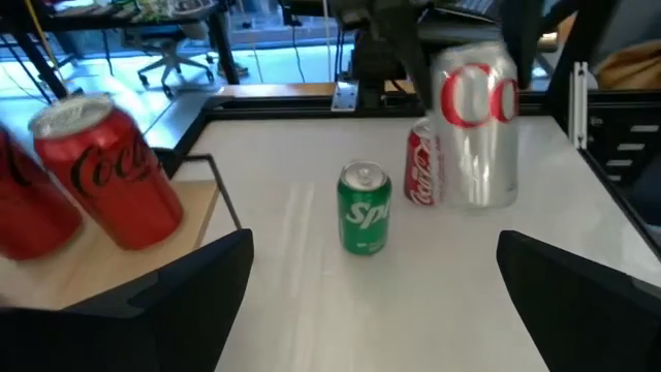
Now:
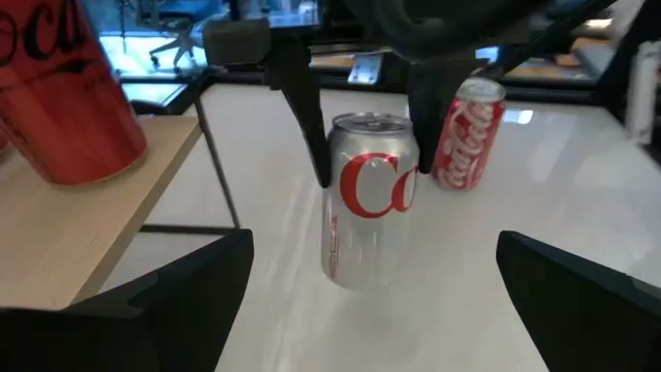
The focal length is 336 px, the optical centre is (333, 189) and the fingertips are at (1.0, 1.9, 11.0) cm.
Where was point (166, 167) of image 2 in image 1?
[200, 228]
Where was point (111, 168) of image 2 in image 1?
[163, 235]
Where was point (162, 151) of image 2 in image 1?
[195, 215]
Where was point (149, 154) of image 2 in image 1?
[185, 218]
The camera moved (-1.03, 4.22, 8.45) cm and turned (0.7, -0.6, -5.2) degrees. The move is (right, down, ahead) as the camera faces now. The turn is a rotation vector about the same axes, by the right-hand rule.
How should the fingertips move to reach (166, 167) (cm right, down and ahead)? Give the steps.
Same point in image 1: (200, 228)
Lens distortion: small
Corrected for the turn = (200, 228) rotated by (-0.7, 0.6, 5.2) degrees = (201, 220)
Shift in y = 220 - 167 = 53 px
Pixels from centre = 220 - 189 = 31 px
Depth = (focal length * move down - pixels from centre * move ahead) / shift = (336 * 4.22 - 31 * 8.45) / 53 = (1417.92 - 261.95) / 53 = 1155.97 / 53 = 21.8 cm
Right of the camera = (x - centre x) * depth / focal length = (166 - 333) * 21.8 / 336 = -10.8 cm
Down from the camera = (y - centre y) * depth / focal length = (167 - 189) * 21.8 / 336 = -1.4 cm
From the fingertips = (right, down, depth) - fingertips = (-10.8, -1.4, 21.8) - (1.0, 1.9, 11.0) = (-11.8, -3.3, 10.8) cm
If I closed now, would that point be between the fingertips? no
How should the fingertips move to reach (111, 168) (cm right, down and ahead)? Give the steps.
Same point in image 1: (163, 235)
Lens distortion: small
Corrected for the turn = (163, 235) rotated by (-0.7, 0.6, 5.2) degrees = (164, 224)
Shift in y = 224 - 168 = 56 px
Pixels from centre = 224 - 189 = 35 px
Depth = (focal length * move down - pixels from centre * move ahead) / shift = (336 * 4.22 - 35 * 8.45) / 56 = (1417.92 - 295.75) / 56 = 1122.17 / 56 = 20.0 cm
Right of the camera: about -13.4 cm
Down from the camera: about -1.2 cm
From the fingertips = (right, down, depth) - fingertips = (-13.4, -1.2, 20.0) - (1.0, 1.9, 11.0) = (-14.4, -3.1, 9.0) cm
If I closed now, would that point be between the fingertips? no
